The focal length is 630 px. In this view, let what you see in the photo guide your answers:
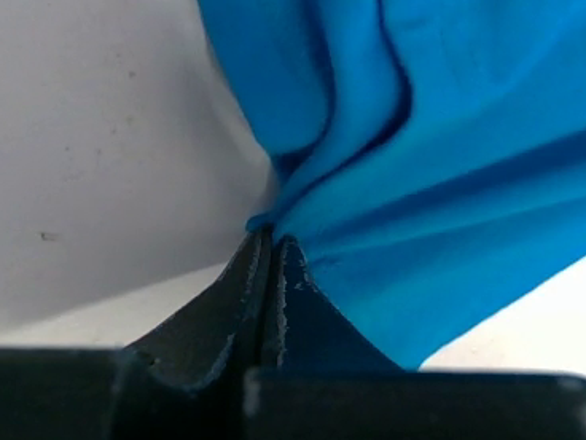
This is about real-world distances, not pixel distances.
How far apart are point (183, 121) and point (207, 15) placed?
0.02m

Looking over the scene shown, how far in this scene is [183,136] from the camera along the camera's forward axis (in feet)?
0.42

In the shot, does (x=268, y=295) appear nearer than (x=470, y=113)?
Yes

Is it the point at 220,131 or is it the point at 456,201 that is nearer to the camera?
the point at 220,131

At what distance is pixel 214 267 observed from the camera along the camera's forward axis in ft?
0.50

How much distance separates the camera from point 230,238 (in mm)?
149

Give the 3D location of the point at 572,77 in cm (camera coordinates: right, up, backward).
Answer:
(7.3, 3.7, -15.9)

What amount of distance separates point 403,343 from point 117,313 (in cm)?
9.3

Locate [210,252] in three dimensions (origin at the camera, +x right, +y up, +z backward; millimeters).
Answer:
(-19, -8, -149)

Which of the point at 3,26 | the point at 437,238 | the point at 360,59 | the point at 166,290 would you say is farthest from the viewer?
the point at 437,238

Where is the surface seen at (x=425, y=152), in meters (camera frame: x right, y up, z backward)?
(0.033, 0.017, -0.153)

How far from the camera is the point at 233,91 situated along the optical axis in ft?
0.41

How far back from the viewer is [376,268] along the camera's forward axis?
6.79 inches

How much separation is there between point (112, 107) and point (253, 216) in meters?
0.04

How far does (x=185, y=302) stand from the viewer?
0.15 metres

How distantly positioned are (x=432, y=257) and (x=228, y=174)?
71 millimetres

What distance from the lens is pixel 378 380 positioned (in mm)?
34

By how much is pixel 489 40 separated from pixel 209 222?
0.08 meters

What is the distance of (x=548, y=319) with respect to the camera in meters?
0.24

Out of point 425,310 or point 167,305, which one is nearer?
point 167,305

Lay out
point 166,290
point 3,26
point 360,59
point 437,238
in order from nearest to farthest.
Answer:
point 3,26 < point 360,59 < point 166,290 < point 437,238

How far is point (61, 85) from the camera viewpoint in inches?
4.33

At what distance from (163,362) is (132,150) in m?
0.06
